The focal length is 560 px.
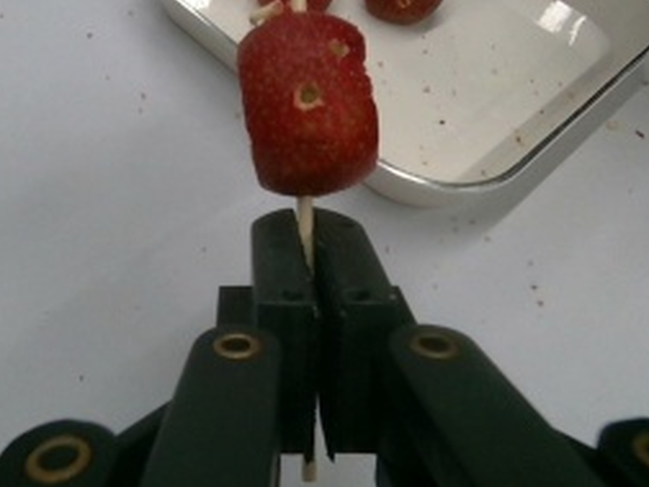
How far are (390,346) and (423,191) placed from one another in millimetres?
89

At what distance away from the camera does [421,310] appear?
152 millimetres

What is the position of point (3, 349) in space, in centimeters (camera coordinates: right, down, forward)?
(-7.5, 2.5, 12.3)

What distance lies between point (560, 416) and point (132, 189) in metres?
0.124

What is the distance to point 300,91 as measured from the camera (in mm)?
82

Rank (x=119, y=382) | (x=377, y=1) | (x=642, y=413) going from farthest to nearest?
(x=377, y=1) → (x=642, y=413) → (x=119, y=382)

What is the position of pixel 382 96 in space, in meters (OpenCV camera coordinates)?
(0.019, -0.049, 0.188)

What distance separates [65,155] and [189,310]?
6.1 centimetres

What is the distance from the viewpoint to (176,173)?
0.158 m

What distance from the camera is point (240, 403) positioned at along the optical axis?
0.060 m

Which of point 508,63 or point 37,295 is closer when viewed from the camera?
point 37,295

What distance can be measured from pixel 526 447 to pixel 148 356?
9.5cm

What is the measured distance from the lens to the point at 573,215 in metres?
0.181

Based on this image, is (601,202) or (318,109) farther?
(601,202)

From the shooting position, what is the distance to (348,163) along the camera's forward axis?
0.086 meters

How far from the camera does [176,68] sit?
18.1 cm

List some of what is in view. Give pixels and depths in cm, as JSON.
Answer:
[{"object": "red cored fruit", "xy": [307, 104], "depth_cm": 8.2}]

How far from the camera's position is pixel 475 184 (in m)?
0.153
